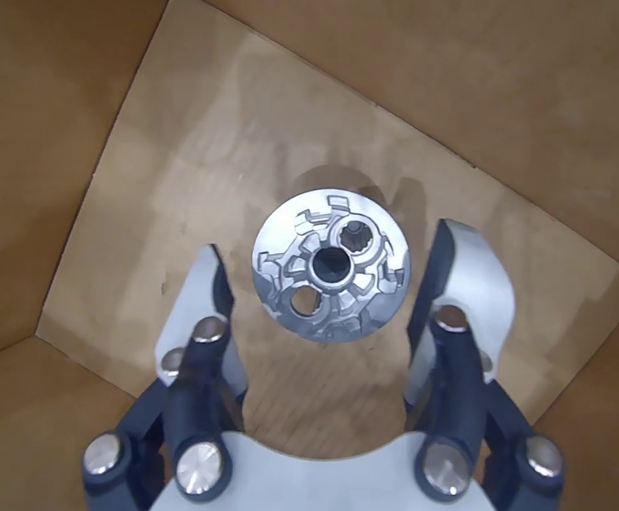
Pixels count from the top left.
how far is it point x=14, y=27 to point x=40, y=244
(1) 5 cm
(2) 11 cm

2

how far is it point x=158, y=297 to point x=348, y=89
(1) 15 cm
(2) 32 cm

1

how far is it point x=47, y=504 to point x=17, y=44
(1) 18 cm
(2) 44 cm
(3) 28 cm

1

